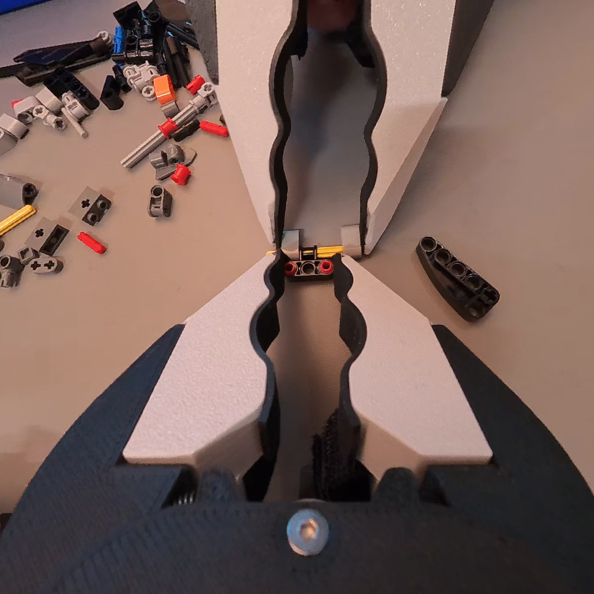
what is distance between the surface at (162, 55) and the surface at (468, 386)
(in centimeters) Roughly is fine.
Approximately 23 cm.
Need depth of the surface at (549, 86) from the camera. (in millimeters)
Approximately 159 mm.
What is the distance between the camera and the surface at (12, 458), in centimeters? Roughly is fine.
Approximately 16 cm.
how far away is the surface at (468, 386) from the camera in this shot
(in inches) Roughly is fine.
Approximately 3 in.
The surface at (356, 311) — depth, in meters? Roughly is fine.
Approximately 0.10 m.
